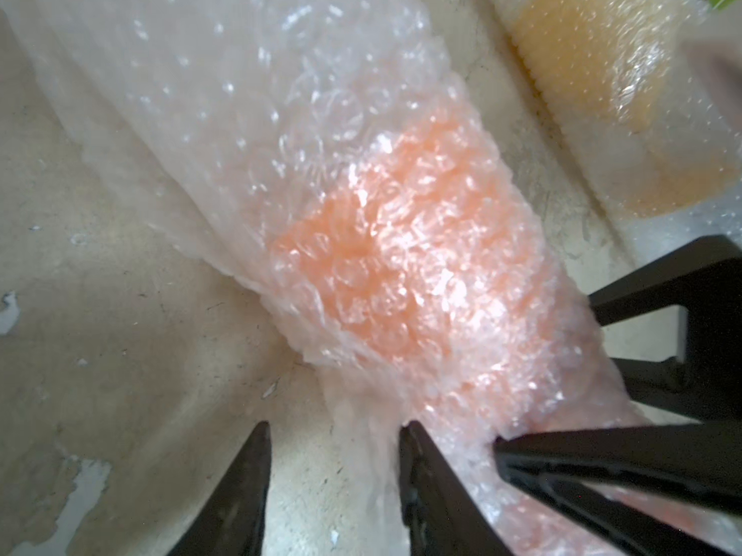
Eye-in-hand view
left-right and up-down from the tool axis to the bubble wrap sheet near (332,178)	left by 0.2 cm, up by 6.4 cm
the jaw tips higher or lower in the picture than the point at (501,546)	higher
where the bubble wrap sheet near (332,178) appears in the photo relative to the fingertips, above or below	above
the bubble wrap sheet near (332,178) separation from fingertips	6.9 cm
